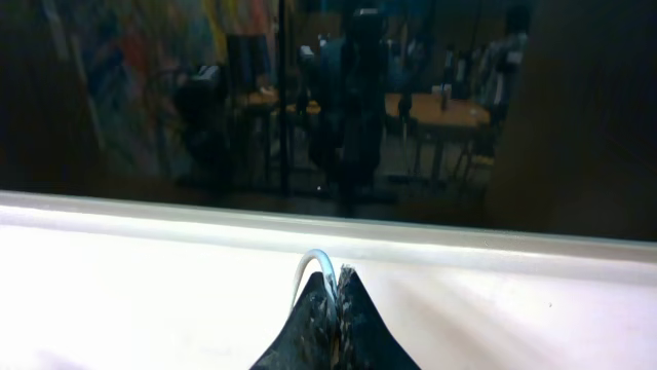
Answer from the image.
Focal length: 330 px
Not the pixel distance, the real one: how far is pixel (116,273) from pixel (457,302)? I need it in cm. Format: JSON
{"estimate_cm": 48.1}
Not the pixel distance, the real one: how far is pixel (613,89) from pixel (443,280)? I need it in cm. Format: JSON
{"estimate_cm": 30.0}
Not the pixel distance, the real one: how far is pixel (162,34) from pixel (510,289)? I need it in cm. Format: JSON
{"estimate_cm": 55.9}
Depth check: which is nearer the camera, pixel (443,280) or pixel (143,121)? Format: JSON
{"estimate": "pixel (443,280)"}
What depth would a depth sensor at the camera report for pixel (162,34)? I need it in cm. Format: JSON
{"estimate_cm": 43.6}
